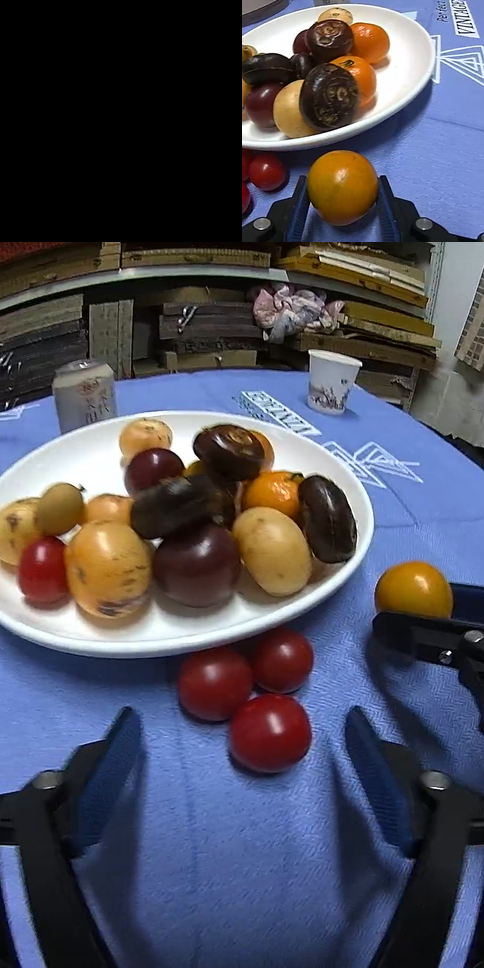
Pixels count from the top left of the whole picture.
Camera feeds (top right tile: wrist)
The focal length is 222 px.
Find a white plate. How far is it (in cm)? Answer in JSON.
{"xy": [417, 78], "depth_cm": 16.8}
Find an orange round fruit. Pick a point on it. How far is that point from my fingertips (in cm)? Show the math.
Where the fingertips would meet: pixel (343, 188), depth ≈ 12.9 cm
Orange round fruit: pixel (341, 187), depth ≈ 9.8 cm
Forward = object depth - fingertip depth = 9.8 - 12.9 = -3.1 cm
Right of the fingertips ≈ -0.1 cm
Down from the fingertips ≈ -0.9 cm
Straight-line distance = √(forward² + right² + down²) = √((-3.1)² + (-0.1)² + (-0.9)²) = 3.2 cm
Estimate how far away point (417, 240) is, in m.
0.071
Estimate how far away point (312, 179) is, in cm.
10.7
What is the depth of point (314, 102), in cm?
12.8
